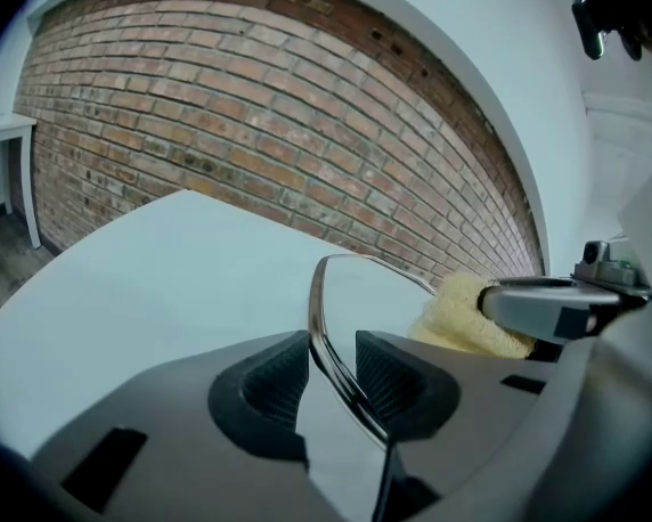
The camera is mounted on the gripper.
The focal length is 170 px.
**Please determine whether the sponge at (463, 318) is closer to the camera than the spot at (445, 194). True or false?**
true

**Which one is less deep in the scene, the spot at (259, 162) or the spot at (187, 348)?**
spot at (187, 348)

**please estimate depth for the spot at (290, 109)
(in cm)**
35.2

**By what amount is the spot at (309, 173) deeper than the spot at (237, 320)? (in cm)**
29.2

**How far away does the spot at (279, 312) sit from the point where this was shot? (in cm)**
19.6

